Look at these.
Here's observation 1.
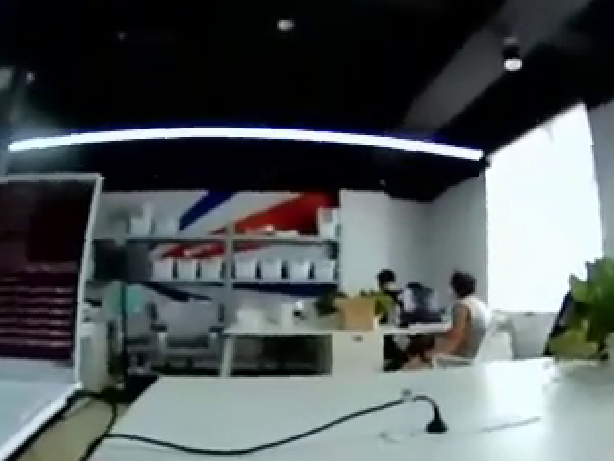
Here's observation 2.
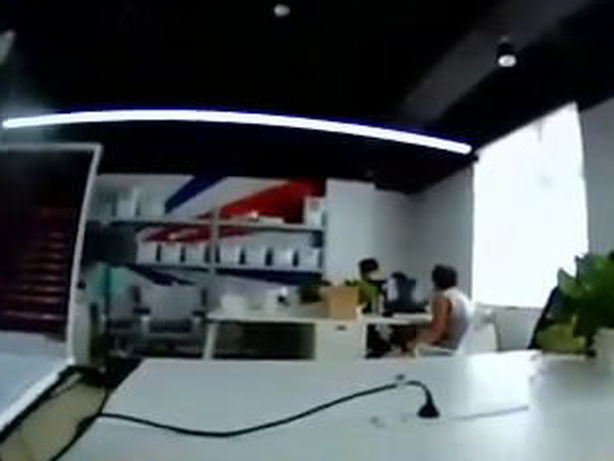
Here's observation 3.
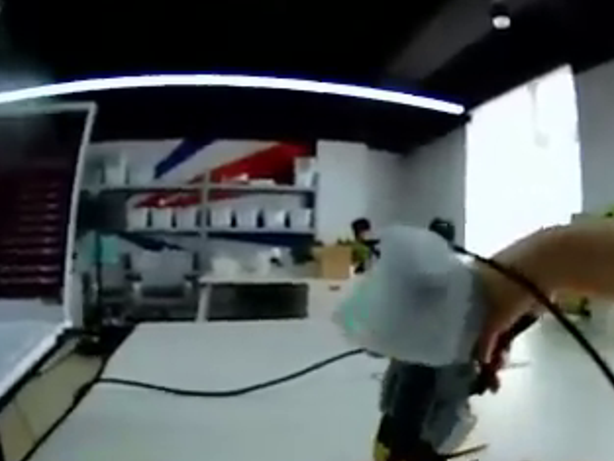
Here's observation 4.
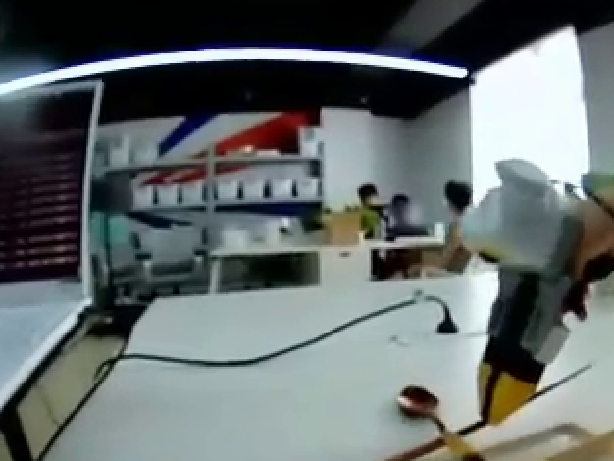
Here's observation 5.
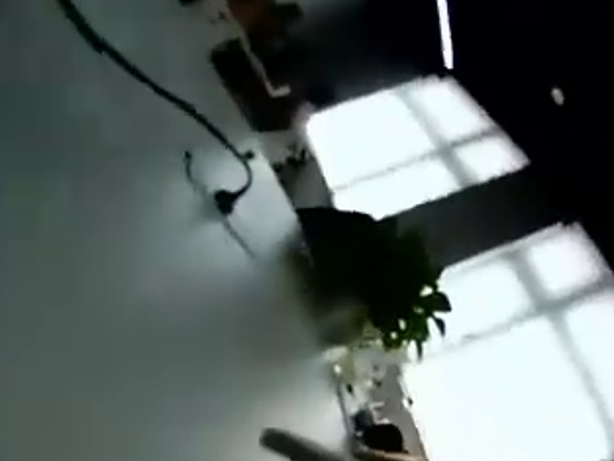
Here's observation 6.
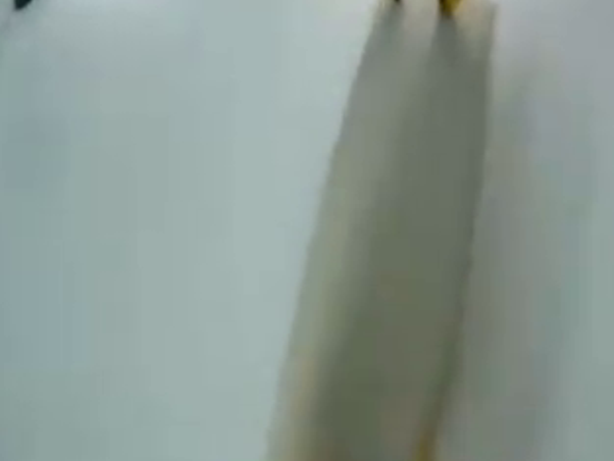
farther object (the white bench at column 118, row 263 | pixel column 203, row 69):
pixel column 203, row 69
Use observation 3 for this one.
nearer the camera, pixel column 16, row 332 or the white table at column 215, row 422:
pixel column 16, row 332
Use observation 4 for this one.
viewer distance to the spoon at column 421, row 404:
0.35m
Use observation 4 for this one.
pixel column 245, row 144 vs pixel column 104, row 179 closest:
pixel column 104, row 179
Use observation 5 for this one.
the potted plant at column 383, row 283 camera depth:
1.07m
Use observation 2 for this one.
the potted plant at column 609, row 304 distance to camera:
0.82m
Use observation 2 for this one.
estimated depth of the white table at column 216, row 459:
0.41m
